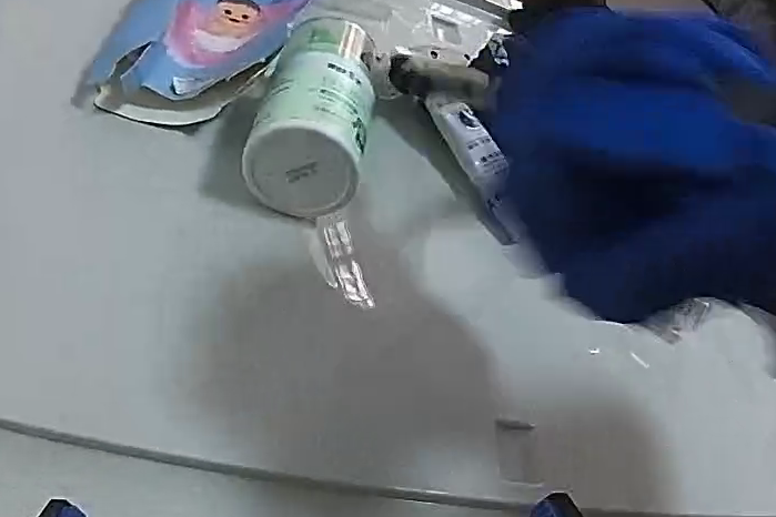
[request] To bring the white-green bottle located at (313, 127) toward the grey bin lid located at (86, 304), should the gripper drag it leftward in the image?
[reply] yes
[request] If the gripper drifted off the white-green bottle located at (313, 127) and ended up over the grey bin lid located at (86, 304), which way did it drift, left or right?
[reply] left
